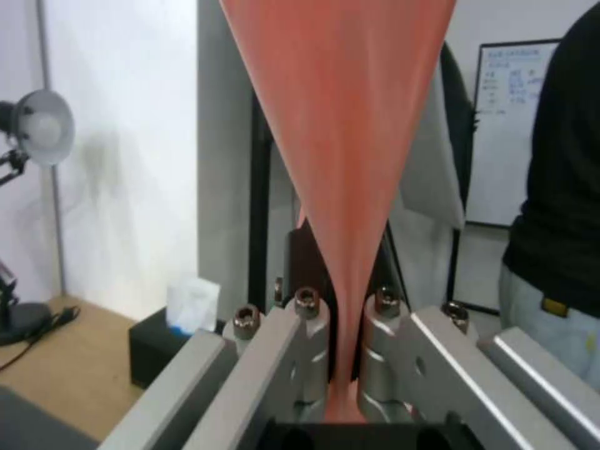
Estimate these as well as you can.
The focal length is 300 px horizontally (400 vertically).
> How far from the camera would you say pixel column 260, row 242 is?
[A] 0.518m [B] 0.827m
B
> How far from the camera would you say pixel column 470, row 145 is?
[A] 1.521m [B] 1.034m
A
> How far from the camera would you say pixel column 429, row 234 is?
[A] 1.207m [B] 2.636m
B
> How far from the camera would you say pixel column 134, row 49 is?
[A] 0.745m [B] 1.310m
A
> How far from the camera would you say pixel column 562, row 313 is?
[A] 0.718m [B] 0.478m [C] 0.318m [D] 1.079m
A
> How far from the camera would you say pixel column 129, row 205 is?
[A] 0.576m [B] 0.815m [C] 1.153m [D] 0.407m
B
